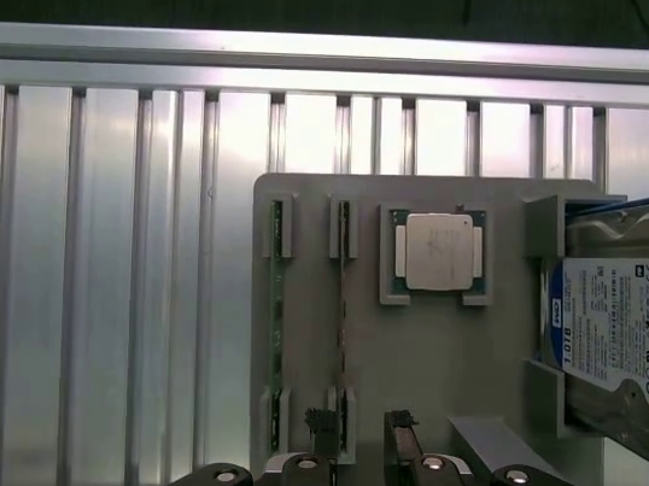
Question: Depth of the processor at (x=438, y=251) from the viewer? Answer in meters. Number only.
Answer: 0.266

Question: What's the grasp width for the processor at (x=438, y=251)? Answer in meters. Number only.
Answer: 0.049

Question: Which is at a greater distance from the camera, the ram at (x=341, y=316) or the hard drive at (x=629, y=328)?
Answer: ram

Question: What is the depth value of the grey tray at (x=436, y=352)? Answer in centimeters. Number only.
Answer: 27.8

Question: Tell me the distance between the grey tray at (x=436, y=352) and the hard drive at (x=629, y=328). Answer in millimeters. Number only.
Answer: 107

